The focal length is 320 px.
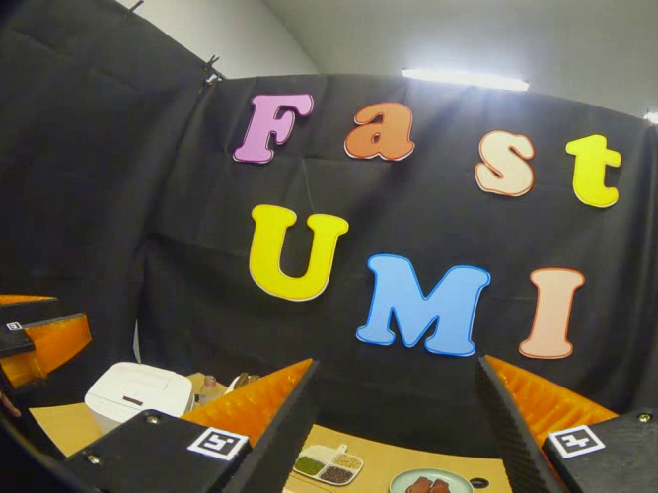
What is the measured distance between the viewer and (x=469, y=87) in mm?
928

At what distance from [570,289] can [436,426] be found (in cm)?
62.3

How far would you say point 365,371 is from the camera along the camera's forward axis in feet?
2.93

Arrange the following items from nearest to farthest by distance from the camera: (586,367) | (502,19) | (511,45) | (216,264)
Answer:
(586,367) → (216,264) → (502,19) → (511,45)

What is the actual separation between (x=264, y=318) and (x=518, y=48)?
306.8 centimetres

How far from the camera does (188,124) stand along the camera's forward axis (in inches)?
46.30

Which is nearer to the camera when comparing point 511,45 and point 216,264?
point 216,264

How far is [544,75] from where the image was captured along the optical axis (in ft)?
7.03

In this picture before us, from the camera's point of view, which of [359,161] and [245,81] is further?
[245,81]

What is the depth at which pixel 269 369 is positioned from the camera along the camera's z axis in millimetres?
989

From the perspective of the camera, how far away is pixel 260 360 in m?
1.00

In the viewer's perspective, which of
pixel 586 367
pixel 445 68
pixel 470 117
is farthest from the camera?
pixel 445 68

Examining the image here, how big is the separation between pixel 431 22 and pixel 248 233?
8.519 feet

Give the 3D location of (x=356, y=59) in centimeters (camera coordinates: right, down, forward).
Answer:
(18.6, -228.1, 291.6)

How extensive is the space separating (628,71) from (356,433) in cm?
356.8

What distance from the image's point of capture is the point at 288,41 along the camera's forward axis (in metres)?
2.65

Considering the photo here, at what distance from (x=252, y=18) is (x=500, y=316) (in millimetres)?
3183

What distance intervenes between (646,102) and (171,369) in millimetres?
4365

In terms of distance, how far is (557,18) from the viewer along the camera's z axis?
1.36 metres

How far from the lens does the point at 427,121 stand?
0.95m

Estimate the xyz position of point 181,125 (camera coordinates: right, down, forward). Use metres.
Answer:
(-0.663, -0.558, 1.176)

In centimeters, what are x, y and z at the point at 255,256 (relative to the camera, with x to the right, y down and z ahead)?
(-24.6, 4.0, 103.8)

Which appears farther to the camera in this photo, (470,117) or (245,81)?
(245,81)
